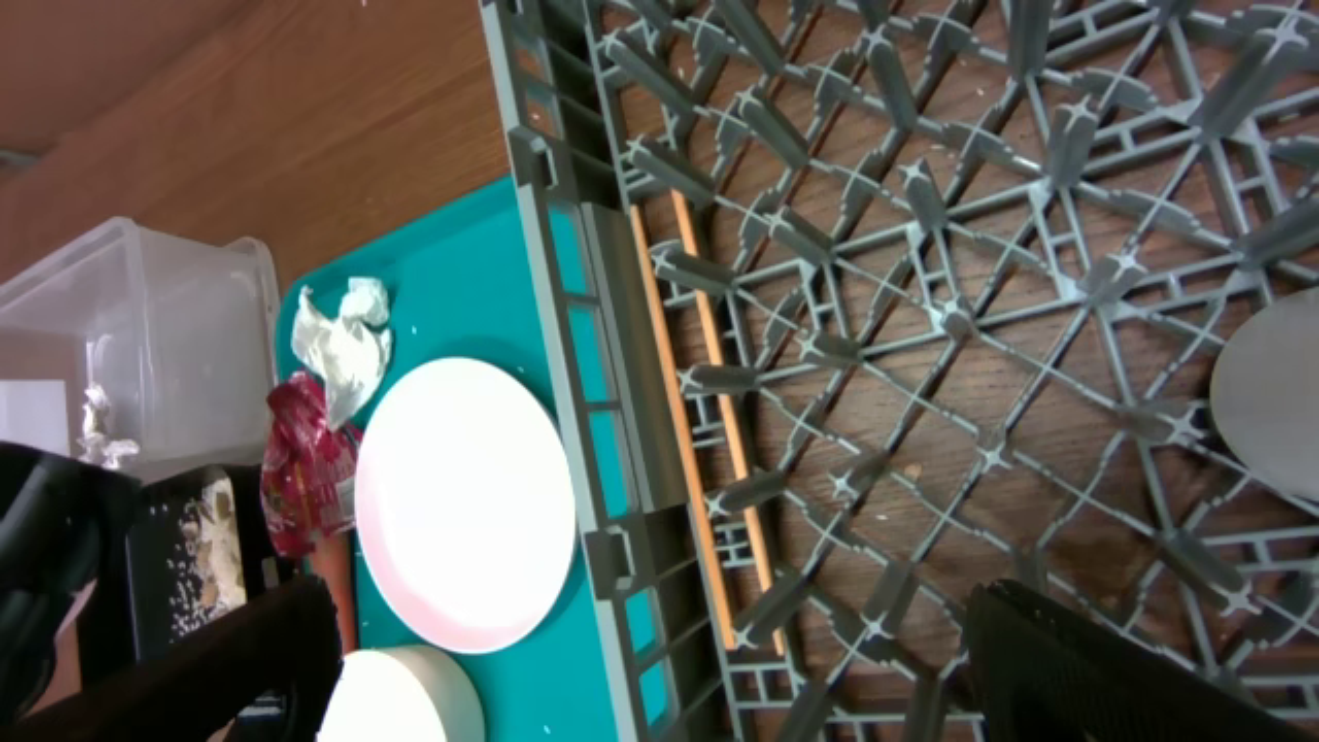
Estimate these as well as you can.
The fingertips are 25cm off the tabletop.
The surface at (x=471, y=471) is 0cm above the tabletop.
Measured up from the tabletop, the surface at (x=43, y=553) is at 19cm.
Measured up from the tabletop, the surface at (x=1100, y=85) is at 2cm.
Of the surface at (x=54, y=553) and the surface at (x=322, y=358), the surface at (x=54, y=553) is higher.
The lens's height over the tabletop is 34cm.
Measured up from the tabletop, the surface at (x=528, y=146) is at 9cm.
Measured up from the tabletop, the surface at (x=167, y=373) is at 8cm.
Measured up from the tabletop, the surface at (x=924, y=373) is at 0cm.
